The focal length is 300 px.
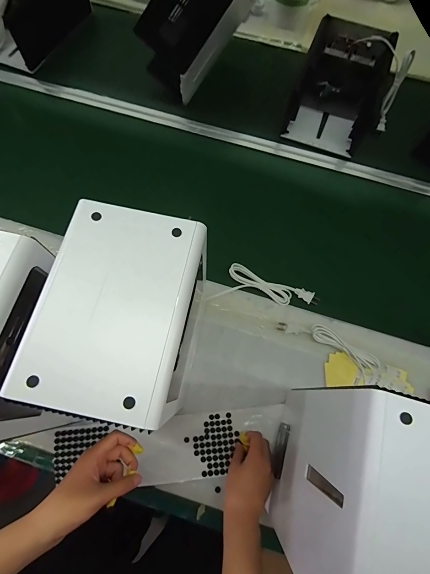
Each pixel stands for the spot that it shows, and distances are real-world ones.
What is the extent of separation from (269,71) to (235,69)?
148mm

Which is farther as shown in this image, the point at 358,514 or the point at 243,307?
the point at 243,307

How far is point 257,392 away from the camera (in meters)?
0.58

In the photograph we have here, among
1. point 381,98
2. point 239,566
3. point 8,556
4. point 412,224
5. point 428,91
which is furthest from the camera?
point 428,91

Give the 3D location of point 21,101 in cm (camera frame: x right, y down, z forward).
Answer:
(-56.6, -54.1, 86.9)

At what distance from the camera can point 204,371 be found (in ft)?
1.95

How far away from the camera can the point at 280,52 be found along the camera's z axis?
3.873 feet

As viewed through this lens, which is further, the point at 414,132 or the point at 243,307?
the point at 414,132

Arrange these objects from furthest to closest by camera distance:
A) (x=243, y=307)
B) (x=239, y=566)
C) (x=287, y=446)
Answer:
(x=243, y=307) > (x=287, y=446) > (x=239, y=566)

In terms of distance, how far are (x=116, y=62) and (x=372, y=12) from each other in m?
0.88

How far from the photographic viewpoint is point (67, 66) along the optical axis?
3.032 feet

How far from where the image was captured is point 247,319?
629mm

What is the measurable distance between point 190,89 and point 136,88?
33.7 centimetres

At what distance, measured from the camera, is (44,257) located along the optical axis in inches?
12.43

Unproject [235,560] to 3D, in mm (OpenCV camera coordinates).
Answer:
(27, 349, 379)

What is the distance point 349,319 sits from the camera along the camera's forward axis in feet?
2.17

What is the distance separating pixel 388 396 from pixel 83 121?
104.8 centimetres

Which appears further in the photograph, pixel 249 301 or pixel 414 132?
pixel 414 132

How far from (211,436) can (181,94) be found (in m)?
0.81

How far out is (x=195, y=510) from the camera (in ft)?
1.73

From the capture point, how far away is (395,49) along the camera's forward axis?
2.547 feet

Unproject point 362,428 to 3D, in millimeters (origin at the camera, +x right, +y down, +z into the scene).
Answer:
(133, 128, 268)

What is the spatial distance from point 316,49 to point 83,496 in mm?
1059
